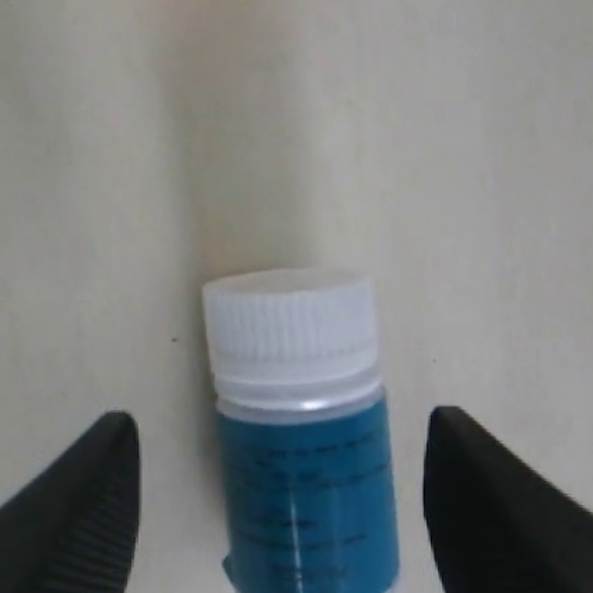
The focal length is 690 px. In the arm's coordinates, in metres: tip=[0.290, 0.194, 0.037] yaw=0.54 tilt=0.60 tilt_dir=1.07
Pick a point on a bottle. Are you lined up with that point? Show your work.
Bottle: at (305, 499)
Where the gripper would land if lowered straight down: (237, 428)
Gap right in the picture ≈ 0.010 m
Gap up in the picture ≈ -0.013 m
Picture right, in the arm's axes = (cos(yaw), sin(yaw)) = (cos(0.54), sin(0.54)) = (0.858, 0.514)
Picture up, in the arm's axes = (-sin(yaw), cos(yaw)) = (-0.514, 0.858)
Move = gap right × picture right + gap up × picture up = 0.010 × (0.858, 0.514) + (-0.013) × (-0.514, 0.858) = (0.015, -0.006) m
Target = tip + move = (0.290, 0.194) + (0.015, -0.006) = (0.305, 0.188) m
Length of the move = √(0.015² + (-0.006)²) = 0.016 m
Lined up (within 0.02 m)? 0.016 < 0.02, so yes
